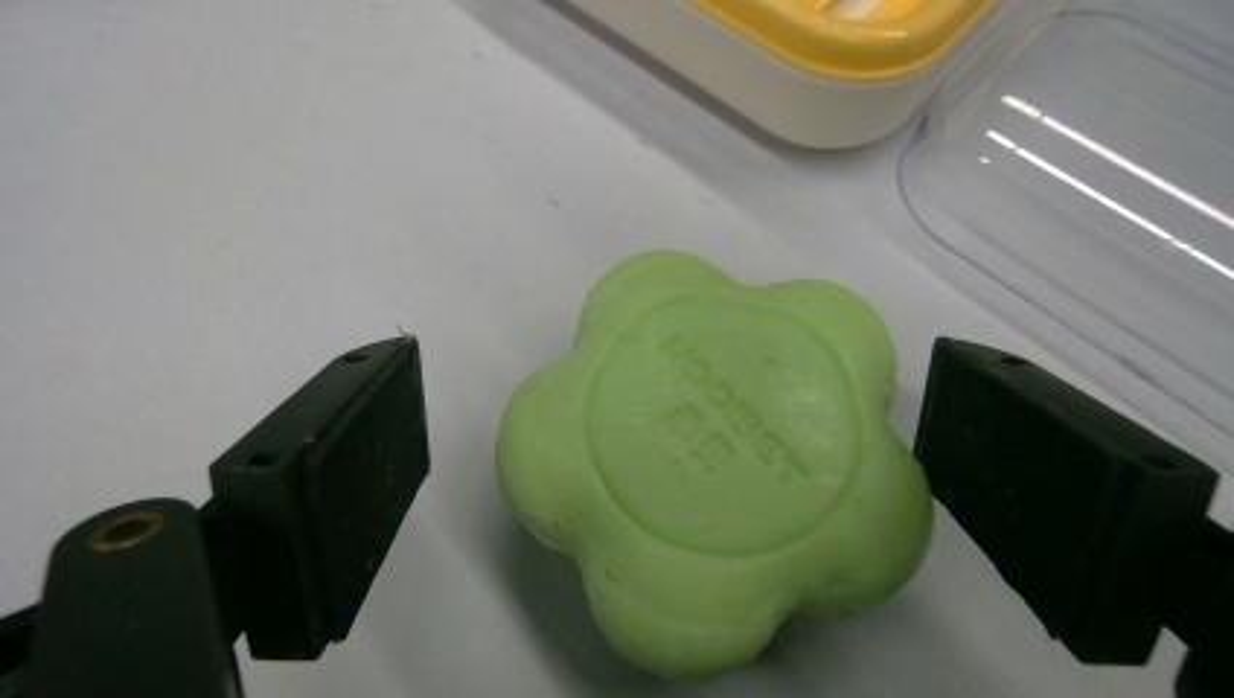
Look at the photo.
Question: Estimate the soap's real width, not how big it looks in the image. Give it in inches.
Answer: 2.3 in

